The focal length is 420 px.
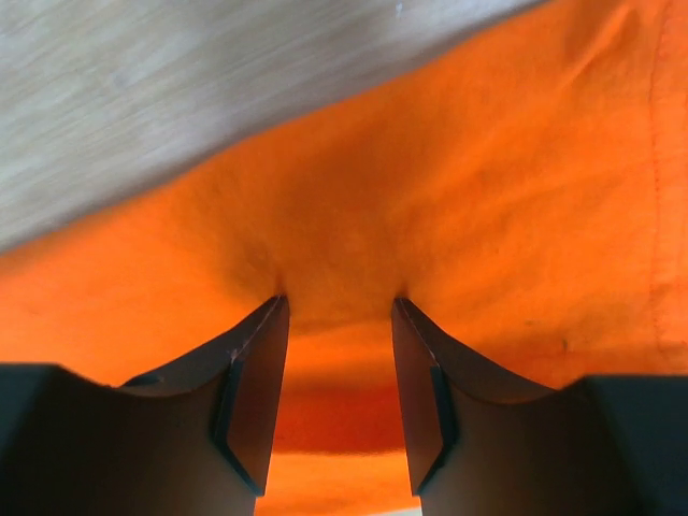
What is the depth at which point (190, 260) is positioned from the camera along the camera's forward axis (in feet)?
0.473

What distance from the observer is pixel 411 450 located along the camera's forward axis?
0.109 m

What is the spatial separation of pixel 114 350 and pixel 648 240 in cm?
19.9

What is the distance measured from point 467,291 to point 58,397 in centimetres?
12.6

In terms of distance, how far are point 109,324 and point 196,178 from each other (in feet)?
0.256

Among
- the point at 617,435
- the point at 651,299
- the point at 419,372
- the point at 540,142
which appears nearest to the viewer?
the point at 617,435

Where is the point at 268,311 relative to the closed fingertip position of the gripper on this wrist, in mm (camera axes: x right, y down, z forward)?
(-20, -2, -23)

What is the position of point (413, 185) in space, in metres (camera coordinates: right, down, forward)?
(0.020, -0.021, 0.124)

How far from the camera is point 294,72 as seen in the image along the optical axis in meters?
0.110

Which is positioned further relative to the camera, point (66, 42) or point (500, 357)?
point (500, 357)

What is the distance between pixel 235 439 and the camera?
81 mm

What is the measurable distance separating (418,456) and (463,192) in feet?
0.240

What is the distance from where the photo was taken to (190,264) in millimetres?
145

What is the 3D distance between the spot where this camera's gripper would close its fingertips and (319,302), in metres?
0.007

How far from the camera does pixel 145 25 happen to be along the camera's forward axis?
0.106 m

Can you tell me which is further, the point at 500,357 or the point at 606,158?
the point at 500,357

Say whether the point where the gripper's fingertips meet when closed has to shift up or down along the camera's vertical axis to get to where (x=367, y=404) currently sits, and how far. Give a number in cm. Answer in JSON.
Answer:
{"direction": "down", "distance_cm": 4.5}

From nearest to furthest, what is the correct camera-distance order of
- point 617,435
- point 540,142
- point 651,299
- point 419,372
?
point 617,435, point 419,372, point 540,142, point 651,299

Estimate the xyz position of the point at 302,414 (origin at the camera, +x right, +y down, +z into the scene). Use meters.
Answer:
(-0.019, 0.068, 0.183)

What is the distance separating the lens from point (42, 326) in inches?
6.58

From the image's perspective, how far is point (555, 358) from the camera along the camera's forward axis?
15.7 centimetres

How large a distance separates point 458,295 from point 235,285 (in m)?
0.078

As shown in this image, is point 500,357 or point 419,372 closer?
point 419,372

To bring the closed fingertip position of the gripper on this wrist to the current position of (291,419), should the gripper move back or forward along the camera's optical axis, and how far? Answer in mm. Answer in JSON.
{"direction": "forward", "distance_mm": 35}

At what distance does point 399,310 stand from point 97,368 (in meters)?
0.136

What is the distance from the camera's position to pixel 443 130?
11.4cm

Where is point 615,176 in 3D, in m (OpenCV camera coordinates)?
(0.077, -0.023, 0.120)
